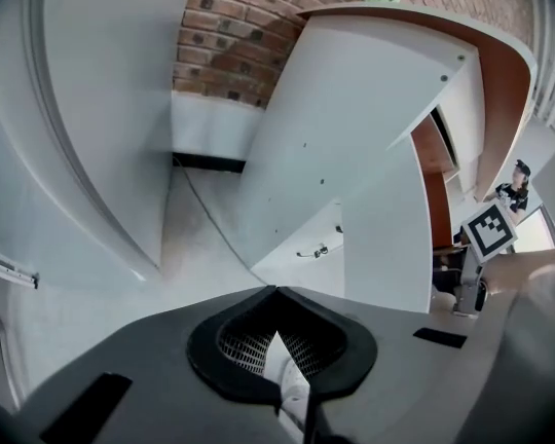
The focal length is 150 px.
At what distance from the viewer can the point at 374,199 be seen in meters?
0.178

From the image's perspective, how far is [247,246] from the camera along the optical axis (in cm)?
58.7

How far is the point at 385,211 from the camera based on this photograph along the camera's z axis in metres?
0.165

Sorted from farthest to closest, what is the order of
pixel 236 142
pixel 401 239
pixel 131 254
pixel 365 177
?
pixel 236 142 → pixel 131 254 → pixel 365 177 → pixel 401 239

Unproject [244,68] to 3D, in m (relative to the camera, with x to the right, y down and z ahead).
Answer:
(-0.116, -0.544, 0.400)

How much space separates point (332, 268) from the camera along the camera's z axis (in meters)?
0.772

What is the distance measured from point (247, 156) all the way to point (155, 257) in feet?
1.928

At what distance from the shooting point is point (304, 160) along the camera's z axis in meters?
0.288

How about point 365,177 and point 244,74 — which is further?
point 244,74

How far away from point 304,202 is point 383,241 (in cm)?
15.6

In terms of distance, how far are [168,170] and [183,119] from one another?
215mm

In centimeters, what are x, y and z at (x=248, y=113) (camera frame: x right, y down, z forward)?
(-11.6, -43.4, 53.5)

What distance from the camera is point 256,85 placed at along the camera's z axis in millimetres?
470

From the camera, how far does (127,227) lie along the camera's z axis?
8.60 inches

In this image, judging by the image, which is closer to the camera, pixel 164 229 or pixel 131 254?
pixel 131 254

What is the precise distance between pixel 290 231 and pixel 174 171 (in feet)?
2.148

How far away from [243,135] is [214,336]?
0.722m

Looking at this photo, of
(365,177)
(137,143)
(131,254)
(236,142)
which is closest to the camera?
(365,177)

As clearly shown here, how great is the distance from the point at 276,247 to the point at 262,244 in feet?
0.279

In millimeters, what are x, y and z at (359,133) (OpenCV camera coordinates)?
(110, -117, 176)

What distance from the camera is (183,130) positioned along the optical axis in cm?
51.9

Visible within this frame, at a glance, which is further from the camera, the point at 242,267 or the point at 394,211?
the point at 242,267

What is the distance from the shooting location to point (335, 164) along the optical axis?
0.718ft
